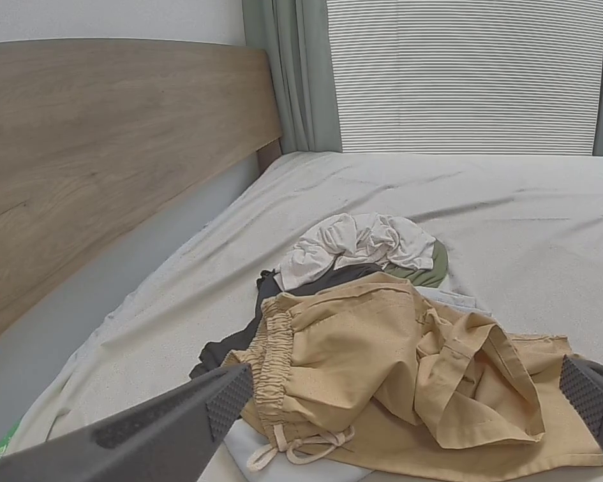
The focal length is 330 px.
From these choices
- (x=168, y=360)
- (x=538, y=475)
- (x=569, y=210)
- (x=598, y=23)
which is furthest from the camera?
(x=598, y=23)

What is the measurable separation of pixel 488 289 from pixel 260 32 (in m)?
1.33

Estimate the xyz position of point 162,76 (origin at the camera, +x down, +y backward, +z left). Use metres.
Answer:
(-0.389, -0.765, 0.364)

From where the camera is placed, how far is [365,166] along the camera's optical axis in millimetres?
1209

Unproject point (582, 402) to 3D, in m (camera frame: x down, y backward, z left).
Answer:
(0.051, -0.068, -0.076)

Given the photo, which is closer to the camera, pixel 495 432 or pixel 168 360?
pixel 495 432

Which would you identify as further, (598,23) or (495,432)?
(598,23)

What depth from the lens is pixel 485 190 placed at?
34.65 inches

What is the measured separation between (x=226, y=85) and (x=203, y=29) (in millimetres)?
211

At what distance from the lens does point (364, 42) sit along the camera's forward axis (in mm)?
1288

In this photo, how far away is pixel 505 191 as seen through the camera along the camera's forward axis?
851mm

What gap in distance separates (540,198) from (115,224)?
3.486ft

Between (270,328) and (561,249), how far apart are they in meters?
0.60

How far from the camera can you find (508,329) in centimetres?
42.9

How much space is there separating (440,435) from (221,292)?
45.0cm

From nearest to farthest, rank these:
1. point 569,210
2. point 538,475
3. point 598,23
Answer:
point 538,475 → point 569,210 → point 598,23

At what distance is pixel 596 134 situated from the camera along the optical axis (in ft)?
3.74

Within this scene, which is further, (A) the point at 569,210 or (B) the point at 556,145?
(B) the point at 556,145

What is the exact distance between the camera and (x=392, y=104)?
1.37 m

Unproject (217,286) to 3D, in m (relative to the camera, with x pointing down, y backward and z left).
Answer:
(0.085, -0.638, 0.158)

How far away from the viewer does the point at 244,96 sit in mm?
1159

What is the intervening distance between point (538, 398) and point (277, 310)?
13.58 inches

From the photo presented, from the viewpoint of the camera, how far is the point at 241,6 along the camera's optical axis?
3.992 ft
